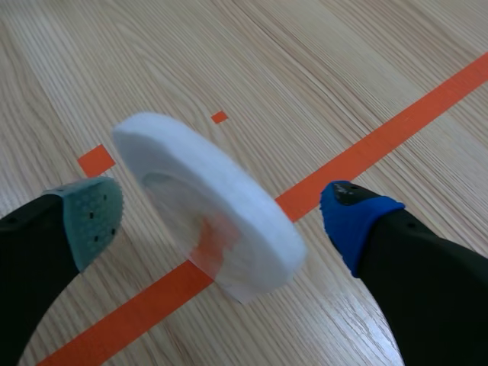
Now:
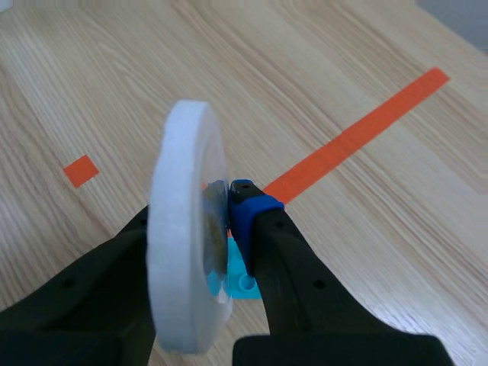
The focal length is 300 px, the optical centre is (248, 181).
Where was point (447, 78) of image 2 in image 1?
out of view
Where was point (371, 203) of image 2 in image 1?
[416, 205]
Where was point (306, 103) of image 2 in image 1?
[342, 91]
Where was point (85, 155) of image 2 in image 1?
[101, 145]
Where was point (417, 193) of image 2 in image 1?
[468, 195]
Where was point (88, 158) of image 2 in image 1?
[103, 147]
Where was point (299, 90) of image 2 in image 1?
[334, 77]
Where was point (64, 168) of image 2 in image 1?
[78, 158]
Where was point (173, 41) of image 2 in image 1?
[196, 22]
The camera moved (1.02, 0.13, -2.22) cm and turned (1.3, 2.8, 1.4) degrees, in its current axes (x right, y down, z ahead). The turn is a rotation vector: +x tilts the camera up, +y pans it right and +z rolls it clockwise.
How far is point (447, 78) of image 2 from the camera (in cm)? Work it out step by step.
Same point in image 1: out of view, so can't triangulate
Depth ≈ 28.9 cm
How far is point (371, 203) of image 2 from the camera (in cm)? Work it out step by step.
Same point in image 1: (416, 205)
Lens distortion: small
With the camera's turn undone = (416, 205) rotated by (-1.3, -2.8, -1.4) degrees = (398, 207)
Disparity in x = 398 - 371 = 27 px
Pixels from centre = 398 - 248 = 150 px
Depth = (focal length · move right - pixels from centre · move ahead) / disparity = (300 · 1.02 - 150 · (-2.22)) / 27 = (306 - (-333)) / 27 = 639 / 27 = 23.7 cm
